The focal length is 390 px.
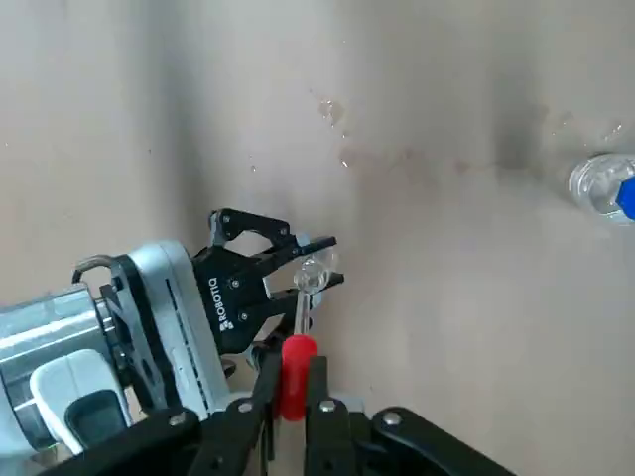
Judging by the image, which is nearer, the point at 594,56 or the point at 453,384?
the point at 594,56

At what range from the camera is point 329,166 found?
18.03 inches

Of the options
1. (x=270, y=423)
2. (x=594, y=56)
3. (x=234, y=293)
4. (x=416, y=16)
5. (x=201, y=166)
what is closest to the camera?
(x=270, y=423)

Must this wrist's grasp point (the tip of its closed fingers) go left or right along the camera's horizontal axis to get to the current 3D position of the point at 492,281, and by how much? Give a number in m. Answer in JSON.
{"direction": "right", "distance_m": 0.197}

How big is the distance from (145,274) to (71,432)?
0.268ft

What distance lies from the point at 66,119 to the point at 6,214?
0.860 feet

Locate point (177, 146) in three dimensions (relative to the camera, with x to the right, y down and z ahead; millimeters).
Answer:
(-199, -131, 537)

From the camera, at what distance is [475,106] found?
38.5 centimetres

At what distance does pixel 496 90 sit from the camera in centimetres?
37.5

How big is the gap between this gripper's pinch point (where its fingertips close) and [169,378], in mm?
54

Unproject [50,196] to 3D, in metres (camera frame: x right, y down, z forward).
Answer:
(-0.467, -0.074, 0.662)

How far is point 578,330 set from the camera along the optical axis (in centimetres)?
39.3

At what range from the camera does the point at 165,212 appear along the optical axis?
0.570 metres

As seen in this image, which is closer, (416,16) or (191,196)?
(416,16)

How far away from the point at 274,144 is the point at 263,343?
0.293 m

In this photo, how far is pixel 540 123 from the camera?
367 millimetres

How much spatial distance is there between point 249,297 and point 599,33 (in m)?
0.374

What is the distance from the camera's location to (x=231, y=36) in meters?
0.470

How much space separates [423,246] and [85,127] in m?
0.539

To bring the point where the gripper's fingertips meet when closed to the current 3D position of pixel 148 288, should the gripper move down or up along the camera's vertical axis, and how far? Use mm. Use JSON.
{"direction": "up", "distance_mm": 35}

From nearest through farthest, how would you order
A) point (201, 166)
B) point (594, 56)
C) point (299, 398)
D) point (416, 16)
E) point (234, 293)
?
point (299, 398) → point (234, 293) → point (594, 56) → point (416, 16) → point (201, 166)

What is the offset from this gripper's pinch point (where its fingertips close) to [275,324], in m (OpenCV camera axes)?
(-0.022, 0.005, 0.115)

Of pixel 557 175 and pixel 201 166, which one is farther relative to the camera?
pixel 201 166

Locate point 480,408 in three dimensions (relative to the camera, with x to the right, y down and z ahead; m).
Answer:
(0.191, 0.199, 0.450)

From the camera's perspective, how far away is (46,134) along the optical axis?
633 mm

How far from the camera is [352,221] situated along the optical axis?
0.462 metres
